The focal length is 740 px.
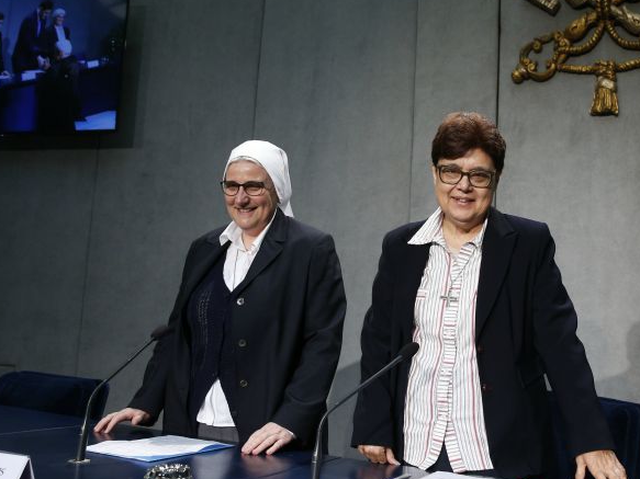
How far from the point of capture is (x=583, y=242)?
3.28 meters

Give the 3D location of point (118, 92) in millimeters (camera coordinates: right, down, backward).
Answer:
(-1118, -815, -4151)

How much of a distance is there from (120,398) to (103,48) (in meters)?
1.95

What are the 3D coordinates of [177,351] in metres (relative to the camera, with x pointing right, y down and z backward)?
(-0.41, 0.32, -2.13)

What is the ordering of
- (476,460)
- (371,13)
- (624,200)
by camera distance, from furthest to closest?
(371,13) > (624,200) > (476,460)

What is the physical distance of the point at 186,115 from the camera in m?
4.19

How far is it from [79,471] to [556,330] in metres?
1.05

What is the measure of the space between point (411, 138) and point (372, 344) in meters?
2.03

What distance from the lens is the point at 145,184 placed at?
424 cm

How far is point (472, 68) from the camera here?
355cm

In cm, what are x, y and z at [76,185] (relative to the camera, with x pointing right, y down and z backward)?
(-144, -32, -442)

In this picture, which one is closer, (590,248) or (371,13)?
(590,248)

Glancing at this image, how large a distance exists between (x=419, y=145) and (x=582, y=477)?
2321 millimetres

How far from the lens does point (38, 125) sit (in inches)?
170

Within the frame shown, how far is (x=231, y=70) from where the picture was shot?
413cm

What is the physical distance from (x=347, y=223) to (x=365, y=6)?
1156 mm

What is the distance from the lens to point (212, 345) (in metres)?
2.05

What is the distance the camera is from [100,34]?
421cm

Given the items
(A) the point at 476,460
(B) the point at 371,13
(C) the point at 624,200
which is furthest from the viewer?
(B) the point at 371,13

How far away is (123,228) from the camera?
4256 mm

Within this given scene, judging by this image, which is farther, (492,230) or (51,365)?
(51,365)

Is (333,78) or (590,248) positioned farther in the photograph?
(333,78)

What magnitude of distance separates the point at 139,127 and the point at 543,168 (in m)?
2.29
